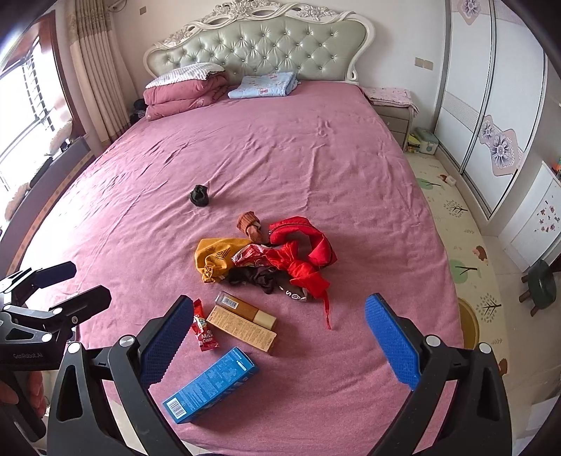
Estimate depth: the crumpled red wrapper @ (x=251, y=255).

16.5 in

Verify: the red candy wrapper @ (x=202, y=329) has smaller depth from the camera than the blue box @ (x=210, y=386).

no

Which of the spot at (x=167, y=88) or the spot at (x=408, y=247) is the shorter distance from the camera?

the spot at (x=408, y=247)

